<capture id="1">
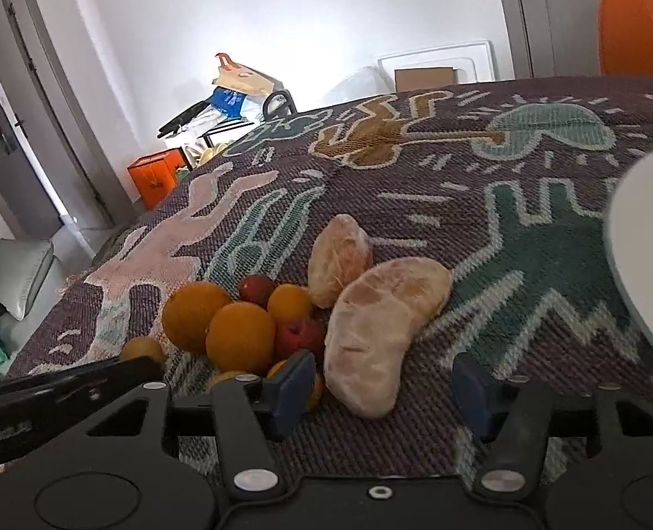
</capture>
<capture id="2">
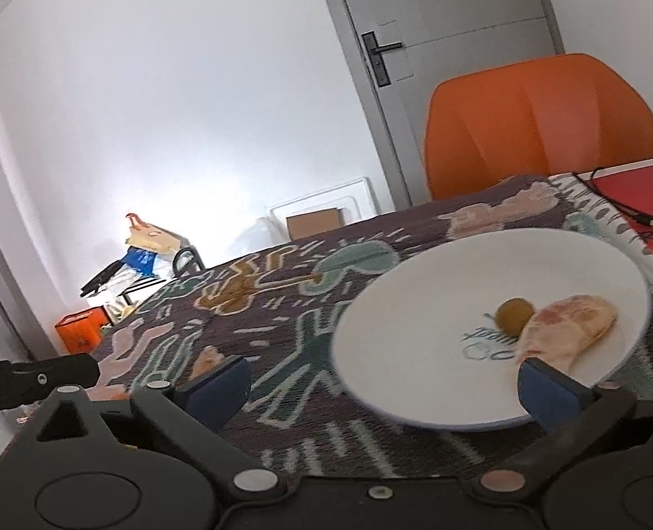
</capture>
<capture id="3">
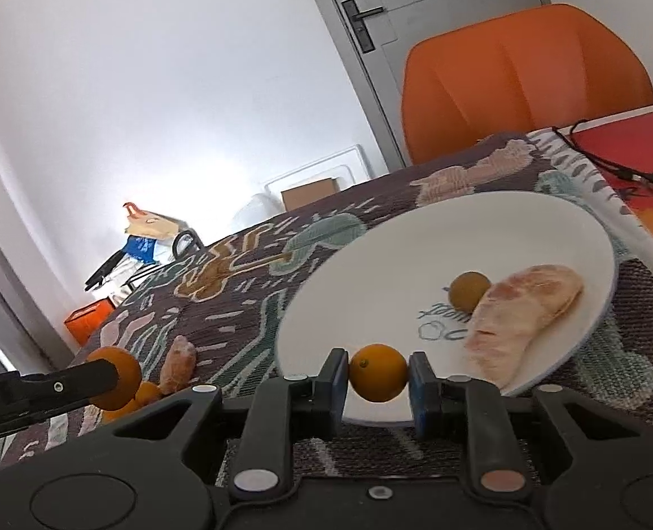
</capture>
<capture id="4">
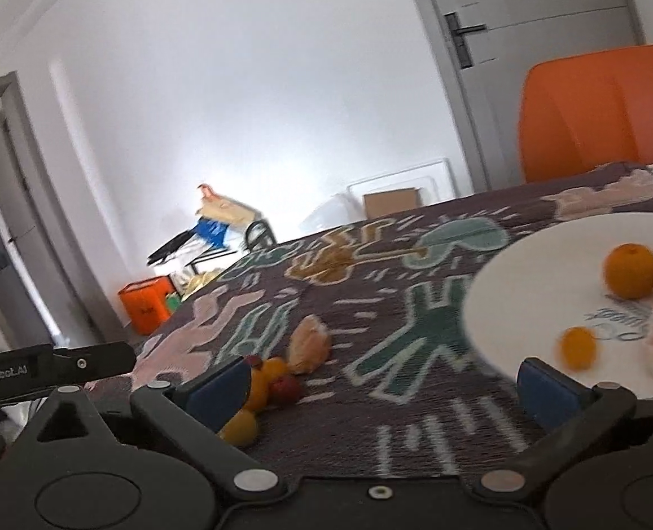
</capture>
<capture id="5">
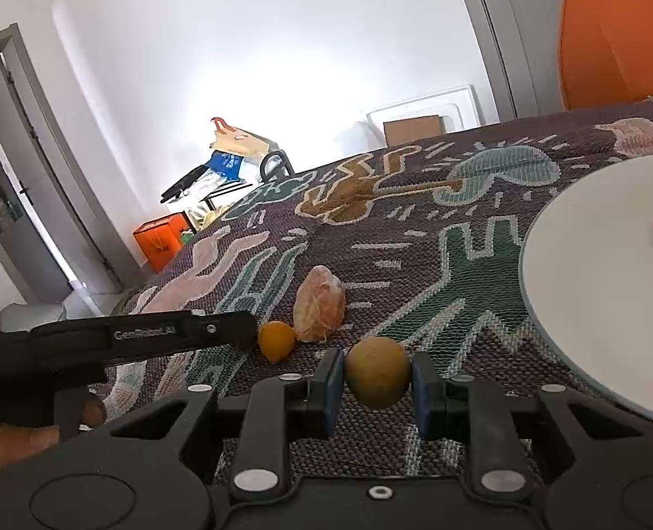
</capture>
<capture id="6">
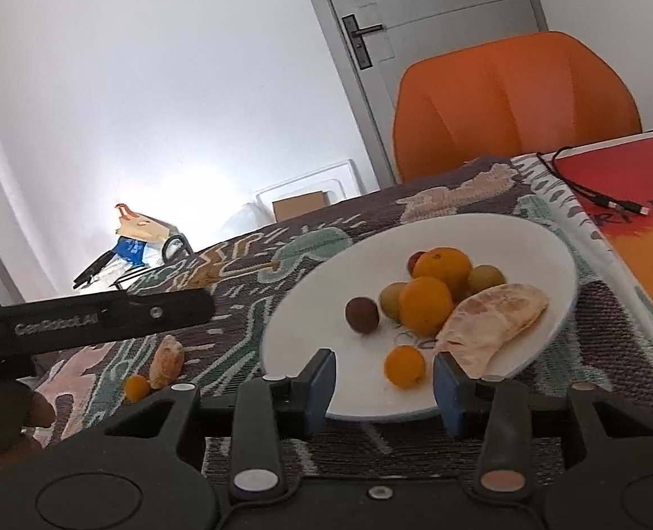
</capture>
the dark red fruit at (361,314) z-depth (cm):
29
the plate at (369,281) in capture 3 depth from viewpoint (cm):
30
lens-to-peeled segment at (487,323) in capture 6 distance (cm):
23
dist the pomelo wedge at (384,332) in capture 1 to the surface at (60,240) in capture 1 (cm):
379
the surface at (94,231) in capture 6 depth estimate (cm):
217
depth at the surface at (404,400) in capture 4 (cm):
26
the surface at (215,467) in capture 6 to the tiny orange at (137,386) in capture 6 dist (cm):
14
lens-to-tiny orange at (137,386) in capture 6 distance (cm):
34
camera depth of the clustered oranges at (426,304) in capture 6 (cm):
25
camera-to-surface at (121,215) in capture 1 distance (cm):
271
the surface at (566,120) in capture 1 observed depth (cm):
28
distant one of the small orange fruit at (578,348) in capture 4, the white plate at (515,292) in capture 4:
white plate
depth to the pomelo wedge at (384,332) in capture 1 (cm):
18
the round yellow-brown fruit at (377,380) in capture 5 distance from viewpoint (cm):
12
